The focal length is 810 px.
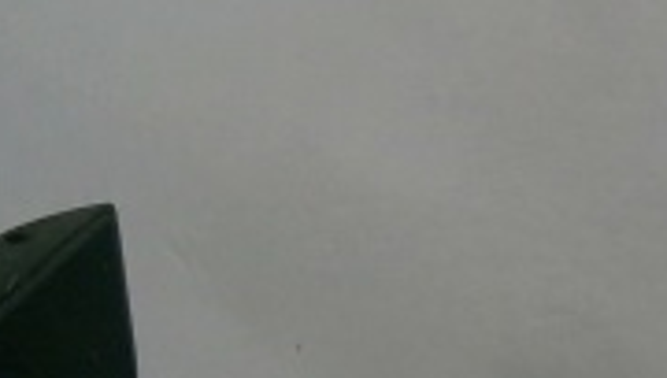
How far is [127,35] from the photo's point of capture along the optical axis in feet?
0.695

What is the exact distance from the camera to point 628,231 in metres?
0.163

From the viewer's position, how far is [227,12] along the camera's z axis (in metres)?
0.209

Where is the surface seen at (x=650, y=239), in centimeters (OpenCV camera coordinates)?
(6.7, 1.0, 16.2)

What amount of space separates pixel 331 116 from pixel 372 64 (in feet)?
0.055

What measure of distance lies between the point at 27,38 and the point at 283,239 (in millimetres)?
91

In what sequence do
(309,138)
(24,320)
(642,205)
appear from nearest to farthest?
(24,320) < (642,205) < (309,138)

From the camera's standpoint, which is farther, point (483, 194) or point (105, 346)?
point (483, 194)

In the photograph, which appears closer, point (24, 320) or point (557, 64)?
point (24, 320)

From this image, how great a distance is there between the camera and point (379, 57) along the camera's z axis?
7.67 inches

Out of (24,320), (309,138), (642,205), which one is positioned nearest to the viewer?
(24,320)

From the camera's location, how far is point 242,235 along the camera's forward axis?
180 millimetres

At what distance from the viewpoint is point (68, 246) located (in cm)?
8.5

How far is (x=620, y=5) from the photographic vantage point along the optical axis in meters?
0.189

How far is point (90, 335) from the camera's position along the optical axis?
8.8cm

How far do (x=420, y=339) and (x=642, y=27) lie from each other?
92 mm

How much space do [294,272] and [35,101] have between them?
3.23 inches

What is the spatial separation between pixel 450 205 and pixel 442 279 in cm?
1.7

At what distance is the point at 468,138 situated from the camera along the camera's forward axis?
0.591 ft

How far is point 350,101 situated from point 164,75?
4.7cm

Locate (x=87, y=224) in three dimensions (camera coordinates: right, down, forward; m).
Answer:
(-0.025, 0.004, 0.089)

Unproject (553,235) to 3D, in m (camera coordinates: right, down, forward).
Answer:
(0.047, 0.010, 0.166)

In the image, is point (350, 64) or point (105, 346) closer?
point (105, 346)
